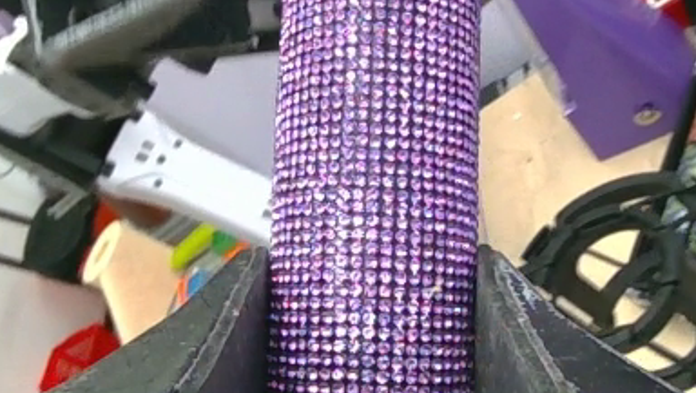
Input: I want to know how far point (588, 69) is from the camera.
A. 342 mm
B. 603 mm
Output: B
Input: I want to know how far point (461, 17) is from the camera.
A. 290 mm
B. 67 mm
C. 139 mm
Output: C
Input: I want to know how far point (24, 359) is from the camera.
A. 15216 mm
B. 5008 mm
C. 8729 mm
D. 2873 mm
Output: D
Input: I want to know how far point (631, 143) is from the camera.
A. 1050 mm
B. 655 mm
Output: B
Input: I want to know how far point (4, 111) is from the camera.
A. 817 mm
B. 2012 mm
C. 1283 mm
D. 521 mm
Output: D
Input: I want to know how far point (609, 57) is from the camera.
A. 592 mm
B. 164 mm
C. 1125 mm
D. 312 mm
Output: A
